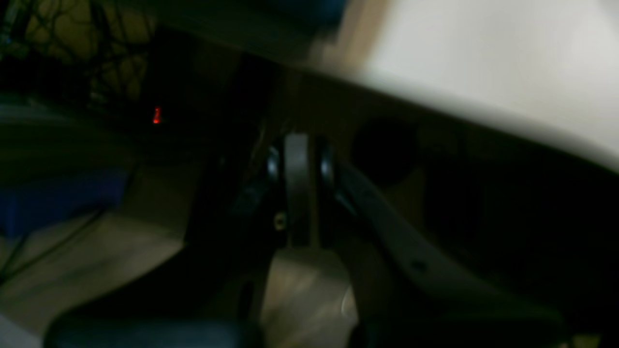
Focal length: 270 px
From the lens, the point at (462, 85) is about 15.2 centimeters away.
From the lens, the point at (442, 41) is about 14.8 centimeters away.
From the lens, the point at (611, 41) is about 14.9 centimeters away.
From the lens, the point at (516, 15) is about 14.7 centimeters away.
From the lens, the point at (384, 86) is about 15.2 centimeters away.
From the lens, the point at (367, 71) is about 15.0 centimeters away.
